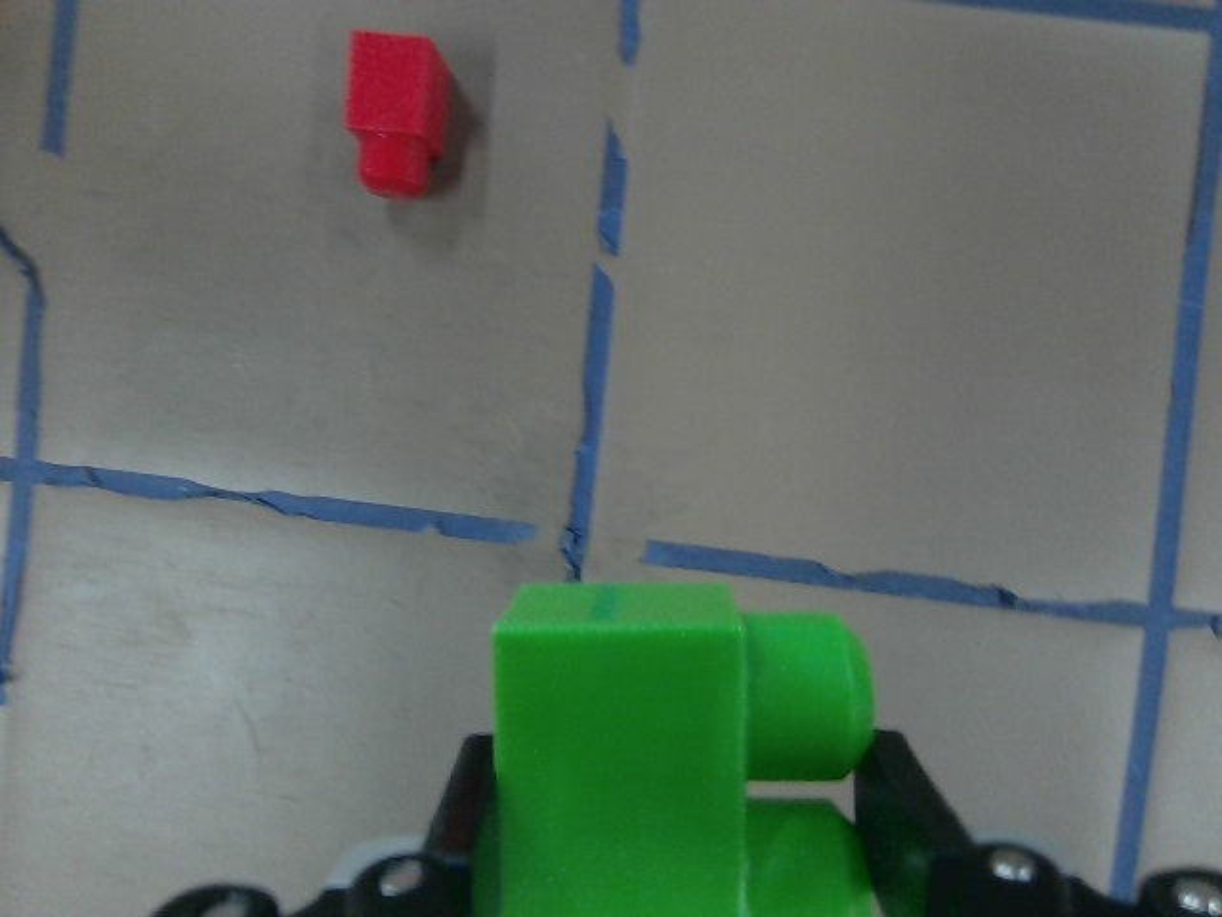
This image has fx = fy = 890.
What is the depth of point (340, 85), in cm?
36.8
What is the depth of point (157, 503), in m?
0.376
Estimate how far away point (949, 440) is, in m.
0.360
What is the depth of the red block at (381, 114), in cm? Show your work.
True size ≈ 3.9 cm
Opposite edges: (346, 112), (447, 118)
Size in the image = √((447 - 346)² + (118 - 112)²) = 101 px
Depth = focal length × true size / size in the image = 890 × 3.9 / 101 = 34.4 cm
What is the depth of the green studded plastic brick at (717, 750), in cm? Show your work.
True size ≈ 5.9 cm
Opposite edges: (495, 750), (863, 750)
Size in the image = 863 - 495 = 368 px
Depth = focal length × true size / size in the image = 890 × 5.9 / 368 = 14.3 cm
